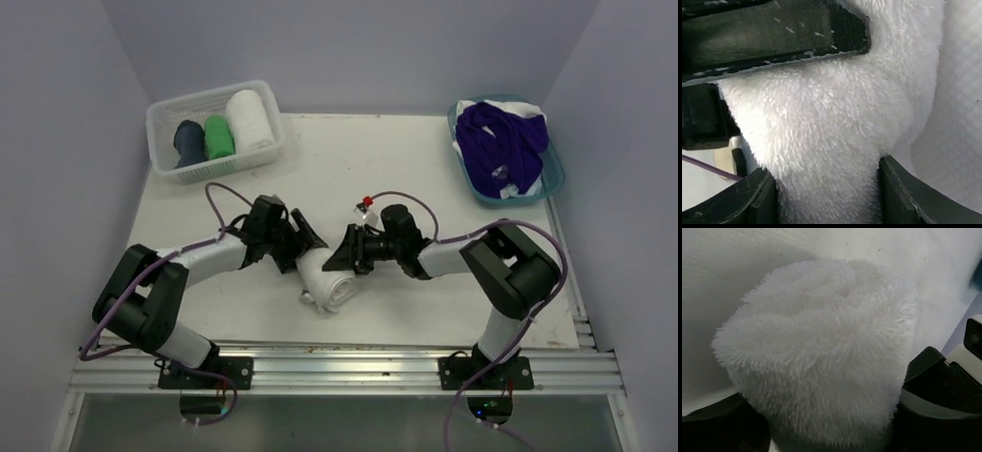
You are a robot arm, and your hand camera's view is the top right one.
Centering the tool tip on the towel located at [837, 80] calls for a sideways translation of 0.002 m to the right.
